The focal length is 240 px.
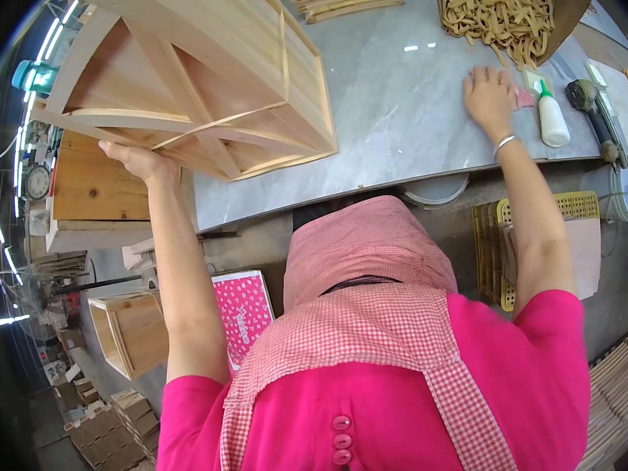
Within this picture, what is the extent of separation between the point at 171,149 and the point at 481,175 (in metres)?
1.076

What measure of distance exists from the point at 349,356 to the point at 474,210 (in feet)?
3.317

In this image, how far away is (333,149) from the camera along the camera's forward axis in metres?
0.412

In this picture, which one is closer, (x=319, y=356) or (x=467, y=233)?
(x=319, y=356)

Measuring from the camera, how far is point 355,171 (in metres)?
0.423

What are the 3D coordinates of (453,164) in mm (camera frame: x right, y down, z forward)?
(243, -127, 361)

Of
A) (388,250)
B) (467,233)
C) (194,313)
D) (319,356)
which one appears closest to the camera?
(319,356)

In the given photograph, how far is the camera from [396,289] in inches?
9.61

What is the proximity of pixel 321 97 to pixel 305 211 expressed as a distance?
310mm

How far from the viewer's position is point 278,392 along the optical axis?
0.181 metres

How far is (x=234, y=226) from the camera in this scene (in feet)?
4.360

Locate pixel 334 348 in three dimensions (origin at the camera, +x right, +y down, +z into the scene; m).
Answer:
(0.016, 0.092, 0.182)

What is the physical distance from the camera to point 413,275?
1.327ft

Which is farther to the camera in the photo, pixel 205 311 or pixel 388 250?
pixel 388 250

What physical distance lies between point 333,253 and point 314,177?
18.2cm

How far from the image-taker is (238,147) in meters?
0.366

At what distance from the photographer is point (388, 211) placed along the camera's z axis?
0.538 meters

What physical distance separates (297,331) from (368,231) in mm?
349

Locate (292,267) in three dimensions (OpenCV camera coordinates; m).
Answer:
(-0.053, 0.077, 0.585)

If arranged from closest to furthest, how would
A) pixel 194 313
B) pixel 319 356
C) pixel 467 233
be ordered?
pixel 319 356
pixel 194 313
pixel 467 233

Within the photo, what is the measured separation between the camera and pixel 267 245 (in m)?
1.252

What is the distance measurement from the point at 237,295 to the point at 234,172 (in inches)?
21.11

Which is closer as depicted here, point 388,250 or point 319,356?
point 319,356
